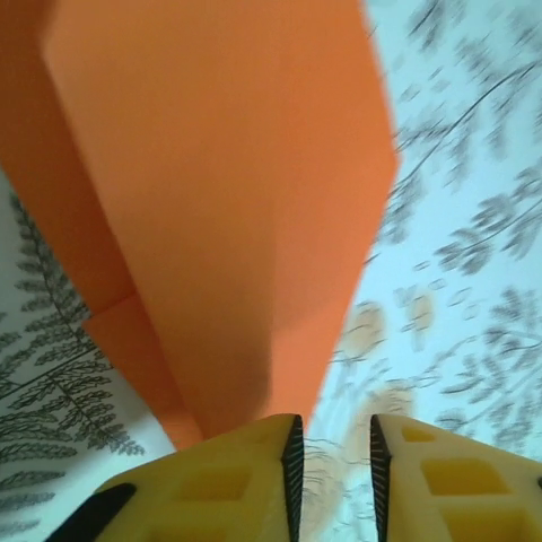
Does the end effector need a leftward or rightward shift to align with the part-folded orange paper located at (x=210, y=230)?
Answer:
Left.
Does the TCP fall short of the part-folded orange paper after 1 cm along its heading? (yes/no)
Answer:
Yes.
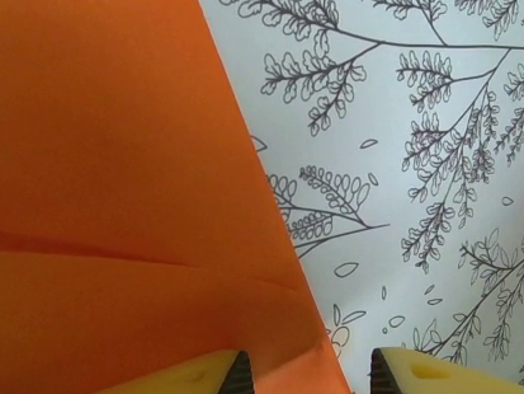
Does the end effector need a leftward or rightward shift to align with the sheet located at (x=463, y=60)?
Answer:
Right.
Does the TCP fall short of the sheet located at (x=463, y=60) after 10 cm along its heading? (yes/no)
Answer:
No.
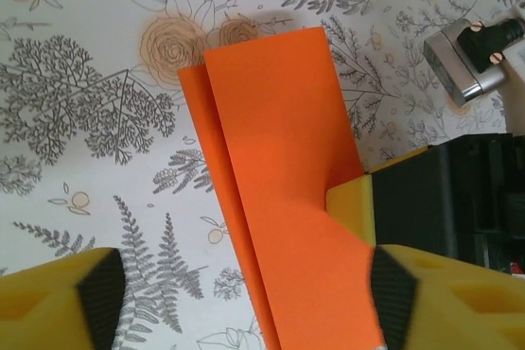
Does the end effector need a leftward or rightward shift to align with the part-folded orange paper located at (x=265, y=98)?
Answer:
Right.
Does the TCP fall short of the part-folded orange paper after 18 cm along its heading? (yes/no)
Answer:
No.
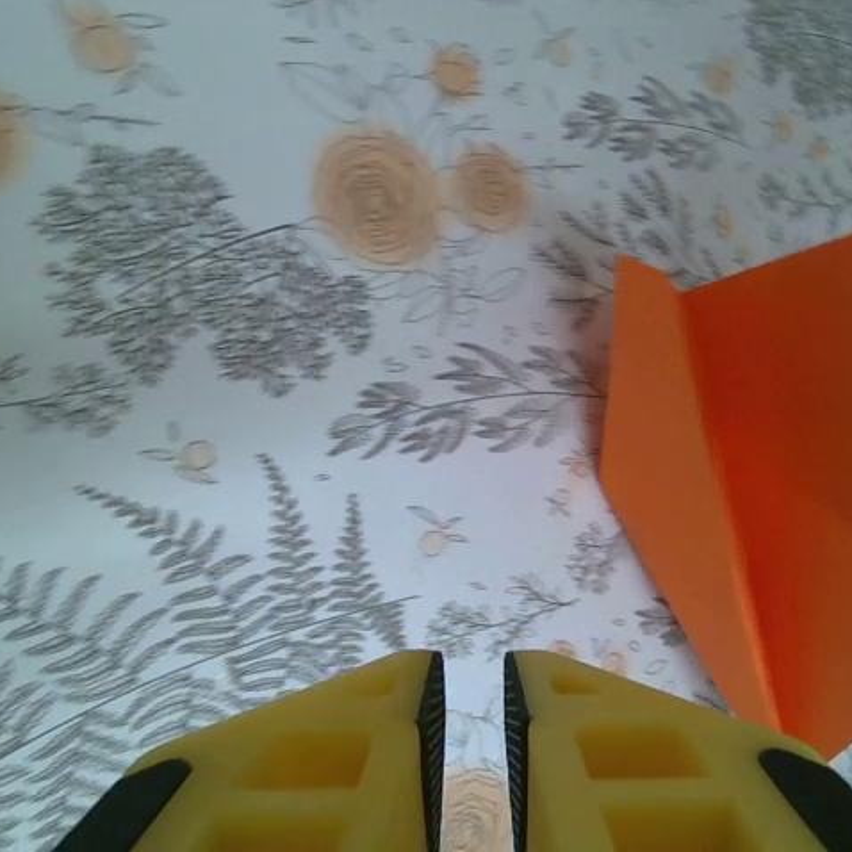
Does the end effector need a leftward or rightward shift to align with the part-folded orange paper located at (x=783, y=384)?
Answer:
Right.
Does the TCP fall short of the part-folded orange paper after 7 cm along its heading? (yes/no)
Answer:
Yes.
